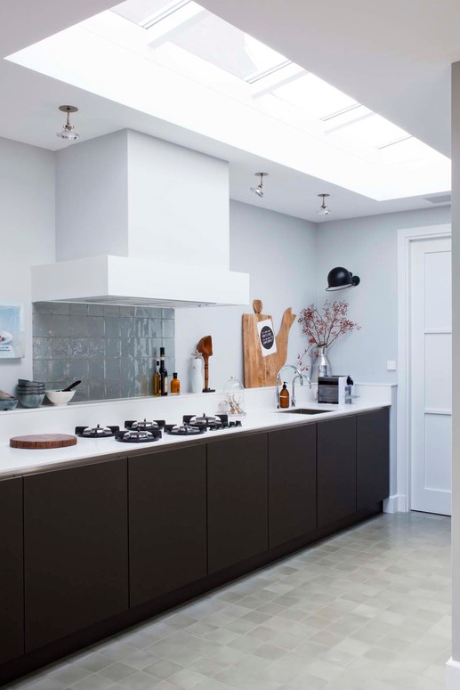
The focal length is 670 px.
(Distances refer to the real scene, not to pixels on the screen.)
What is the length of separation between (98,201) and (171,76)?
0.76 metres

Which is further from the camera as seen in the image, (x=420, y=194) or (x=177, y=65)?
(x=420, y=194)

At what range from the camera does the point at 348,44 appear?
8.08 feet

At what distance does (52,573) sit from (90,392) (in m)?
1.35

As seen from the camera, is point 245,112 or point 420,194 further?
point 420,194

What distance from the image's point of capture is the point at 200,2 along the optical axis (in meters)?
2.17

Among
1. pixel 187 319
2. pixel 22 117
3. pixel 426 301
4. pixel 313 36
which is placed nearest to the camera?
pixel 313 36

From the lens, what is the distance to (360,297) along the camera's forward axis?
576cm

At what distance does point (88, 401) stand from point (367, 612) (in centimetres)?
190

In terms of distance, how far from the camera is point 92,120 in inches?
130

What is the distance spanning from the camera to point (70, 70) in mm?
2827

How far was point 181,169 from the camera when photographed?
3.76m

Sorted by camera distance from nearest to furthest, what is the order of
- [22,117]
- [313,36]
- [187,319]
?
[313,36]
[22,117]
[187,319]

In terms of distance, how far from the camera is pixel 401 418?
18.1 ft

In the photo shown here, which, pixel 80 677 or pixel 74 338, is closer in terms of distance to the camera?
pixel 80 677

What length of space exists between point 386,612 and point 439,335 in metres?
2.60

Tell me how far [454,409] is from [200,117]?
1.97 metres

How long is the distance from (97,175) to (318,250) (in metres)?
2.89

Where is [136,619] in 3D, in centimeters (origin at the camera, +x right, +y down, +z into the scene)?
(-45, 132, 326)

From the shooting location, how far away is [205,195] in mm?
3927

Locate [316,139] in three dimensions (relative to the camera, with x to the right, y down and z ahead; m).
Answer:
(0.55, -1.32, 4.28)

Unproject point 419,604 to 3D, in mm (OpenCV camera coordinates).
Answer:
(983, 1342, 3518)

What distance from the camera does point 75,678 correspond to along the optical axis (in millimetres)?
2720
